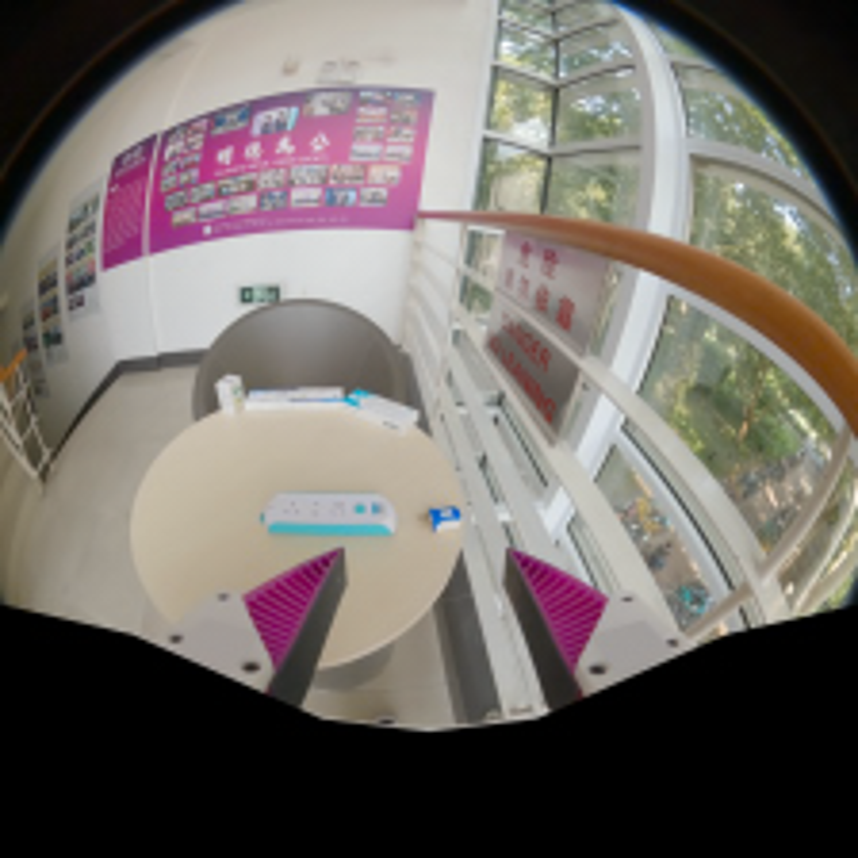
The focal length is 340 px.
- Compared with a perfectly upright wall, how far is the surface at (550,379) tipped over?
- ~1 deg
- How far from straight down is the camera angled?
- ~54 deg
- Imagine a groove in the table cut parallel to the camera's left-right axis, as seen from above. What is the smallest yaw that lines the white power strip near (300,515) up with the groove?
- ~8 deg
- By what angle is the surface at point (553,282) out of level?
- ~90 deg
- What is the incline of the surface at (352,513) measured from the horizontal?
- ~2 deg
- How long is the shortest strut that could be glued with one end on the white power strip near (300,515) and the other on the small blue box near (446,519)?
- ~6 cm
